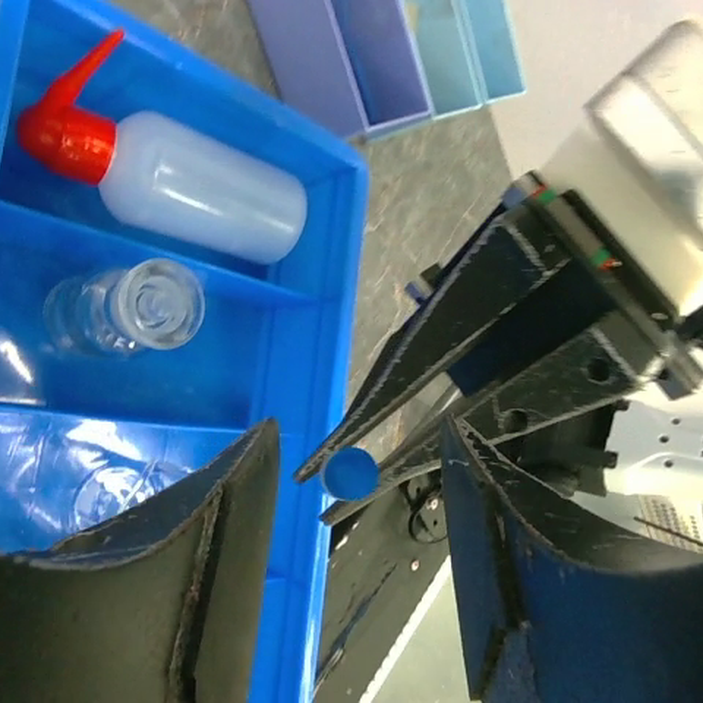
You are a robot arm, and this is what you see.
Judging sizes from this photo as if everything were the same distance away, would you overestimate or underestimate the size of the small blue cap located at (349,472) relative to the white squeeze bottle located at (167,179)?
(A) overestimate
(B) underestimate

A

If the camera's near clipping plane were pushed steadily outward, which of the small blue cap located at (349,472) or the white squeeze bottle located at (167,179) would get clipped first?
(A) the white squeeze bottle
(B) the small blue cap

B

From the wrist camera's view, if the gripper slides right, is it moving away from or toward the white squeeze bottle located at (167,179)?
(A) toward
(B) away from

B

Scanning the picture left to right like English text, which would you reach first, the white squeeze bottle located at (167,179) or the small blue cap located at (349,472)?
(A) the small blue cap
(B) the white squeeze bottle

B

